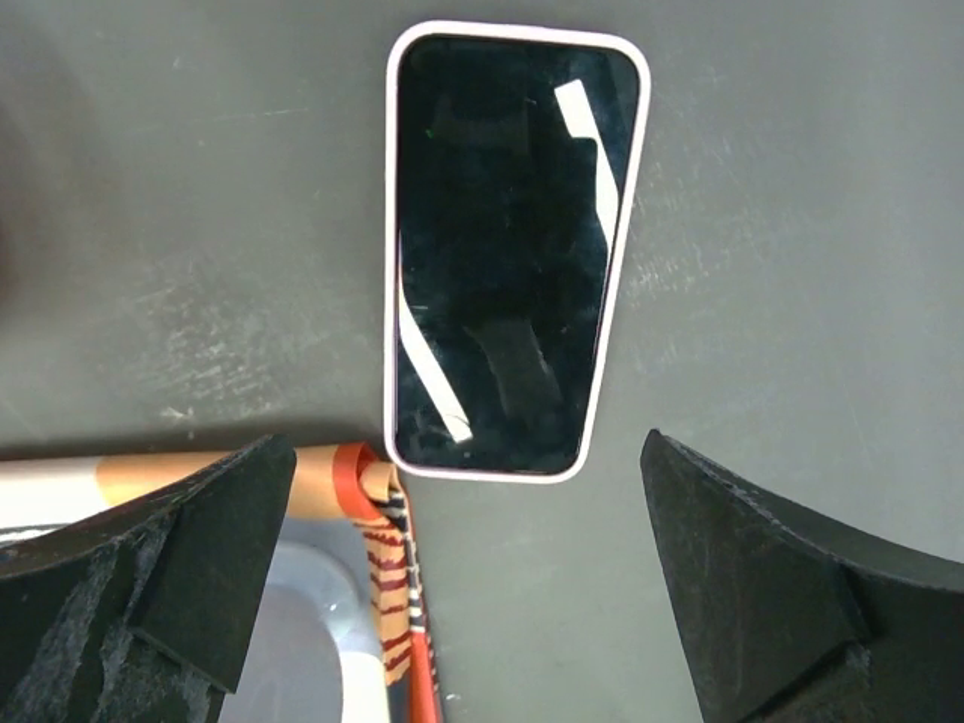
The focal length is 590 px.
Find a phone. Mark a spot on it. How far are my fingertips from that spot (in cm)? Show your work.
Where the fingertips would meet: pixel (467, 446), depth ≈ 14.9 cm
Phone: pixel (514, 139), depth ≈ 17.6 cm
Ahead = object depth − fingertip depth = 17.6 − 14.9 = 2.7 cm
Right of the fingertips ≈ 1.3 cm
Down from the fingertips ≈ -8.8 cm
Total distance = √(ahead² + right² + down²) = √(2.7² + 1.3² + (-8.8)²) = 9.3 cm
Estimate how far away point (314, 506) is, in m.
0.224
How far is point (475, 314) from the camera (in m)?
0.198
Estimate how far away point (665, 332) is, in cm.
21.2
